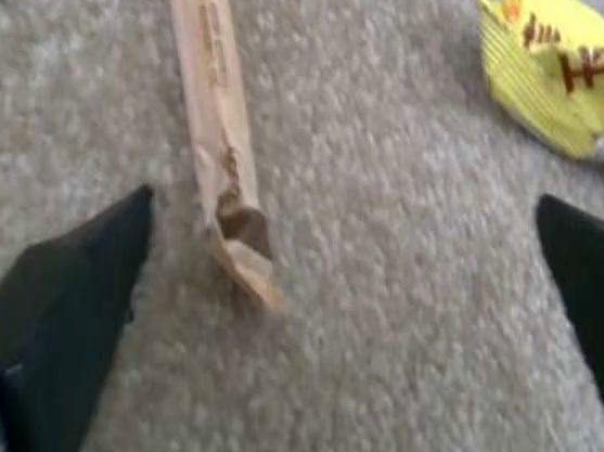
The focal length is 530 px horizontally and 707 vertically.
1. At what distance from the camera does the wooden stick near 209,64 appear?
14.8 cm
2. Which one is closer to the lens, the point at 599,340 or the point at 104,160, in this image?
the point at 599,340
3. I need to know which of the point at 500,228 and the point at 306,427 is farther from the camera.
the point at 500,228
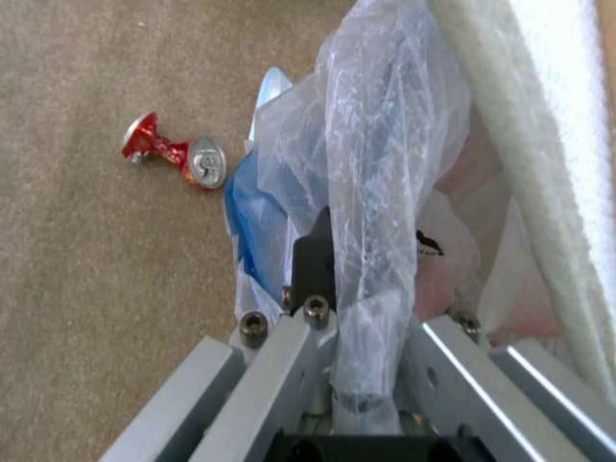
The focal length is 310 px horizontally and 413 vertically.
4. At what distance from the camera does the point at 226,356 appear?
8.1 cm
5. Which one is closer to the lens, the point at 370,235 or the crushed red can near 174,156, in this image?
the point at 370,235
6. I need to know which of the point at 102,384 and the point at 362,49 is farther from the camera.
the point at 102,384
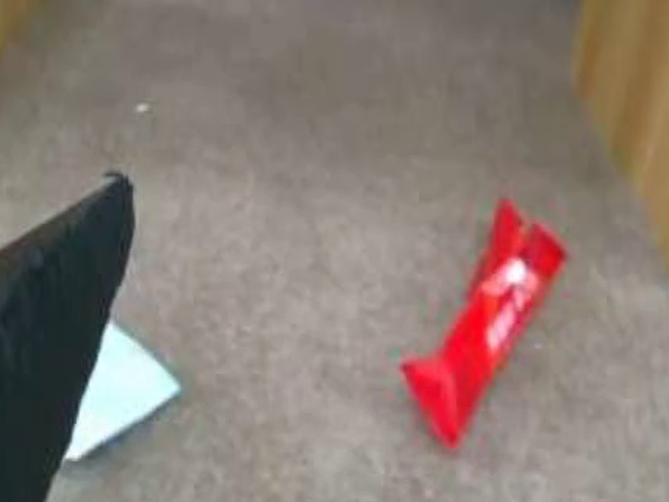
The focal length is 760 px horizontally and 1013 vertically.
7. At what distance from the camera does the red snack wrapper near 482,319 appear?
56.8 cm
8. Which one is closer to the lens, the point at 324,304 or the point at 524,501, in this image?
the point at 524,501
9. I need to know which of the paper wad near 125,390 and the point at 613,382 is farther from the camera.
the point at 613,382
